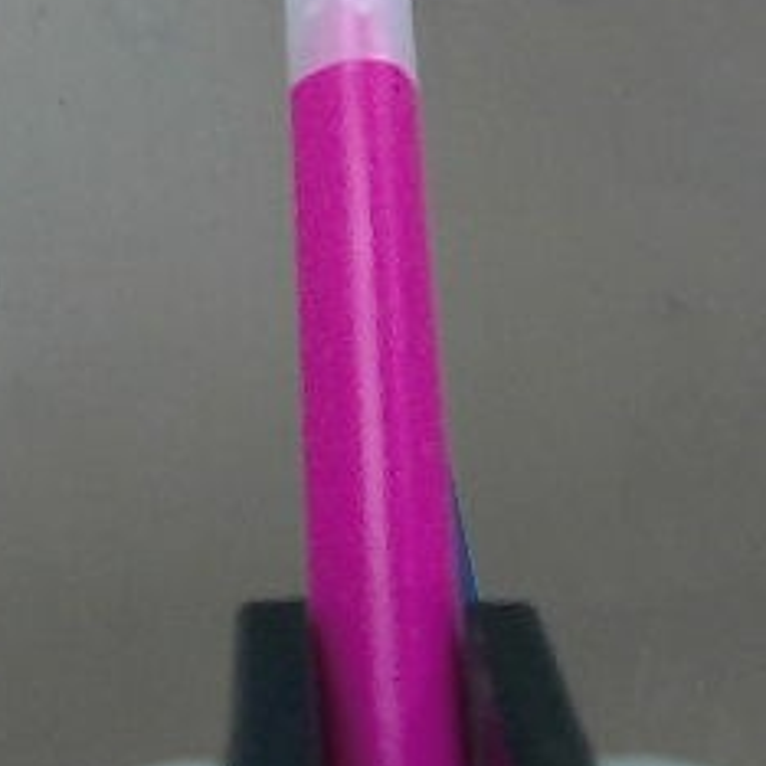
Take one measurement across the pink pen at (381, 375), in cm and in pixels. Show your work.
Physical size ≈ 1.4 cm
Opposite edges: (302, 379), (436, 373)
Size in pixels = √((436 - 302)² + (379 - 373)²) = 134 px
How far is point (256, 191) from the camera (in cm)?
37.1
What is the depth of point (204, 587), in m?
0.348
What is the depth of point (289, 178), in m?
0.372
